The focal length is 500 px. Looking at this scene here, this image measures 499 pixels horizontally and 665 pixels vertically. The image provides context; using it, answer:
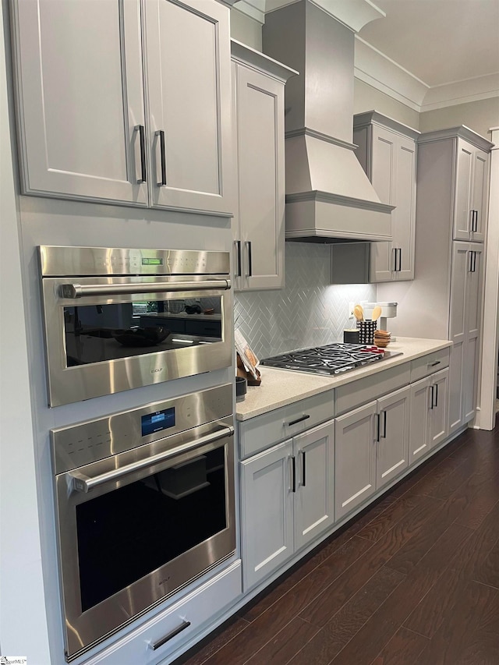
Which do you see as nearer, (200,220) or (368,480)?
(200,220)

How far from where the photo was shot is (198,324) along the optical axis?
1865 mm

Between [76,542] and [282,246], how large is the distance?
175cm

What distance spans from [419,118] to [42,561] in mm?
4788

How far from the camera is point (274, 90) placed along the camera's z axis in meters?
2.57

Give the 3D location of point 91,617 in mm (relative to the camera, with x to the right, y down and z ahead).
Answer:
(-498, 899, 1582)

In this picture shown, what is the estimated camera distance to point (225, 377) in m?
2.01

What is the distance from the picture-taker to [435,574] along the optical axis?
8.18ft

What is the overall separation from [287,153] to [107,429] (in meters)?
1.97

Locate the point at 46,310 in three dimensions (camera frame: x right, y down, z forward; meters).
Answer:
(-0.56, -0.06, 1.38)

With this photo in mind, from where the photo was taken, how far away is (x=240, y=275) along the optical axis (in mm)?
2459

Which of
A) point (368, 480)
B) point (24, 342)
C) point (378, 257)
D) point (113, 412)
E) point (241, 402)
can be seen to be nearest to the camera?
point (24, 342)

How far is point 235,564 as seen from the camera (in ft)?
6.91

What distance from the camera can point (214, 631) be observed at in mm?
2104

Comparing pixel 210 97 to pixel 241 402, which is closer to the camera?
pixel 210 97

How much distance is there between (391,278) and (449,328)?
67 cm

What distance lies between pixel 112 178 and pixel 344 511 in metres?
2.16

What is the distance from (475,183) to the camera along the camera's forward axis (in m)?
4.16

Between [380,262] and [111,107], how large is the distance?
8.37 ft

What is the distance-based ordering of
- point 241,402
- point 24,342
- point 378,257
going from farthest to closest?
1. point 378,257
2. point 241,402
3. point 24,342

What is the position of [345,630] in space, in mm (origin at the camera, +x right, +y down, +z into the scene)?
(404, 1260, 2123)

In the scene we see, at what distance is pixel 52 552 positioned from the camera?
1.47m
